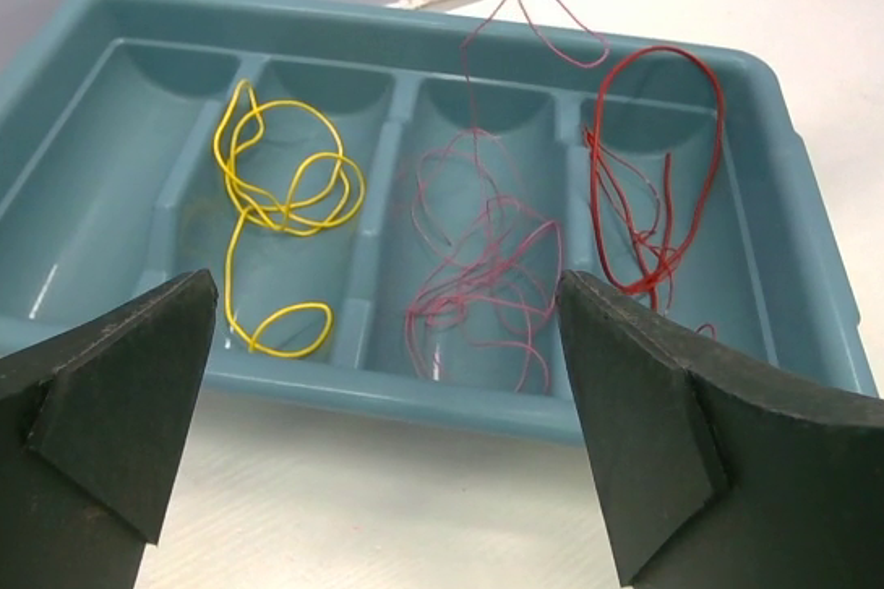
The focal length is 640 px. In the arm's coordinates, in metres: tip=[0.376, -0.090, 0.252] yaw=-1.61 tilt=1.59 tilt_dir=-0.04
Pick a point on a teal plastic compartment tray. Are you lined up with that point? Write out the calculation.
Teal plastic compartment tray: at (72, 195)
Spot straight below the gripper: (394, 536)
Gap right in the picture ≈ -0.223 m
Gap up in the picture ≈ 0.206 m
Picture right, in the arm's axes = (cos(yaw), sin(yaw)) = (cos(-1.61), sin(-1.61)) = (-0.039, -0.999)
Picture up, in the arm's axes = (-sin(yaw), cos(yaw)) = (0.999, -0.039)
Move = gap right × picture right + gap up × picture up = -0.223 × (-0.039, -0.999) + 0.206 × (0.999, -0.039) = (0.214, 0.215) m
Target = tip + move = (0.376, -0.090) + (0.214, 0.215) = (0.590, 0.125) m
Length of the move = √(0.214² + 0.215²) = 0.303 m
Lined up (within 0.02 m)? 0.303 ≥ 0.02, so no
